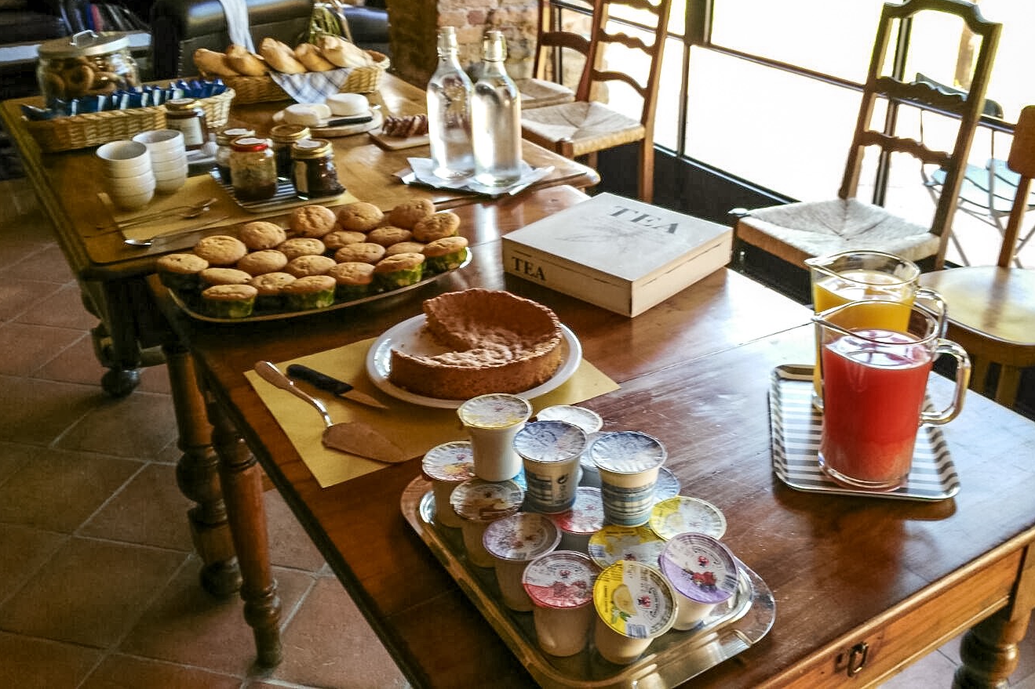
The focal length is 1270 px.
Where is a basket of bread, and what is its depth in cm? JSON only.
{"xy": [291, 63], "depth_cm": 279.2}
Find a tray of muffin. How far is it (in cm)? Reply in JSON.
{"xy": [314, 262], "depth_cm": 174.6}
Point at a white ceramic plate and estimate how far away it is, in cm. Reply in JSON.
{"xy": [425, 345], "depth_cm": 163.2}
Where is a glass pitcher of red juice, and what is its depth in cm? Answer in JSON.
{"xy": [878, 391], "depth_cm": 134.3}
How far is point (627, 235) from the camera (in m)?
1.822
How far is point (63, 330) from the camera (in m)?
3.541
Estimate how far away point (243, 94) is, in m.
2.745
